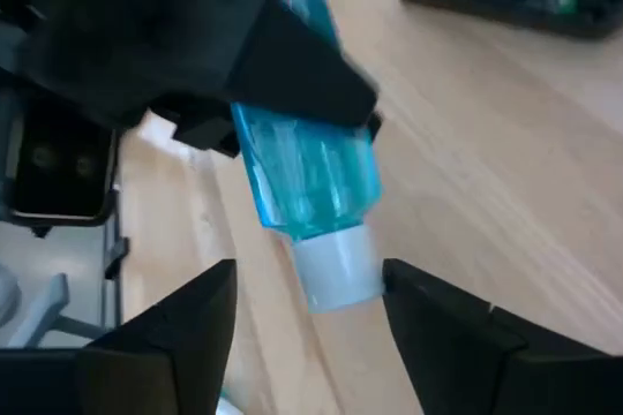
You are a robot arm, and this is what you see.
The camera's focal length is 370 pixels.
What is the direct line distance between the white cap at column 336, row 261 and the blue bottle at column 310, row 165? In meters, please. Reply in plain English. The straight-line distance between the white cap at column 336, row 261 and the blue bottle at column 310, row 165 is 0.026 meters.
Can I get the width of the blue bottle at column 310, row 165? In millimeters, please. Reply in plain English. In reality, the blue bottle at column 310, row 165 is 33 millimeters wide.
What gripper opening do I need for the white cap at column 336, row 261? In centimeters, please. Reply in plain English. To fit around the white cap at column 336, row 261, the fingers should spread 2.1 centimeters.
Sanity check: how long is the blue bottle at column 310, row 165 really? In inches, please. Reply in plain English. Judging from the image, the blue bottle at column 310, row 165 is about 1.9 inches long.
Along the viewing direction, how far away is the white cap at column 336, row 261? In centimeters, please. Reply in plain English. The white cap at column 336, row 261 sits 9.6 centimeters from the camera.
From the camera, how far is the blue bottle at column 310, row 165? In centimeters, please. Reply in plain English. The range from the camera to the blue bottle at column 310, row 165 is 9.7 centimeters.
